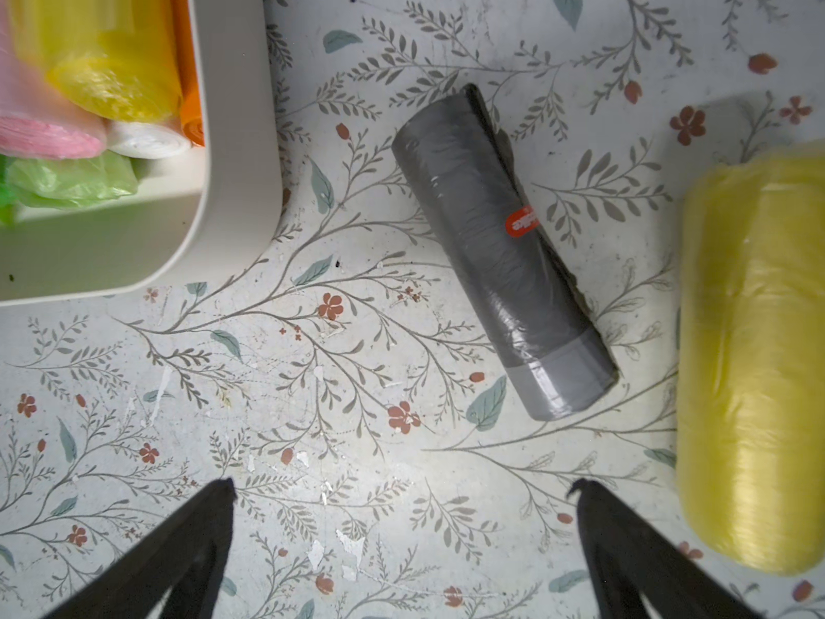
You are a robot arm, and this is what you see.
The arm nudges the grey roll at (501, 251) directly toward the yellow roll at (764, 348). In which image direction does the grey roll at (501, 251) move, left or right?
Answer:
right
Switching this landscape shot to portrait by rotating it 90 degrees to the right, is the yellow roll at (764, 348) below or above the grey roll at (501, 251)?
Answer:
below
